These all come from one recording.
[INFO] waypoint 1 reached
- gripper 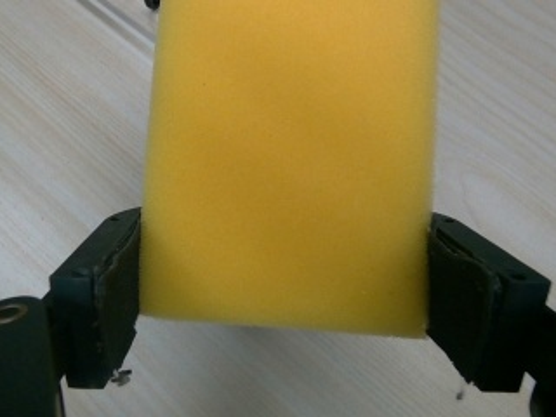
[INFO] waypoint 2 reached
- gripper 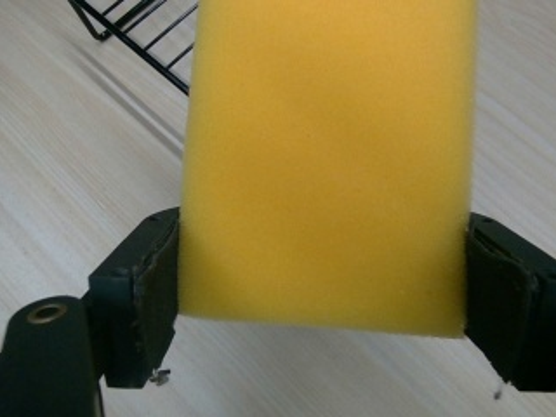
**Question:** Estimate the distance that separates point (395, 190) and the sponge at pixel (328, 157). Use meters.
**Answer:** 0.017

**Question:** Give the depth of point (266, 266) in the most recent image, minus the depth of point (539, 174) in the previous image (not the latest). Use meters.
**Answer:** -0.130

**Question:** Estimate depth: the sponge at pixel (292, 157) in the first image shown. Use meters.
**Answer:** 0.087

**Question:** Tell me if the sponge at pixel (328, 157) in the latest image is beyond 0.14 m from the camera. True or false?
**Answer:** false

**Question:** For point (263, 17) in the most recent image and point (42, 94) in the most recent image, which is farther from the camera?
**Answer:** point (42, 94) in the most recent image

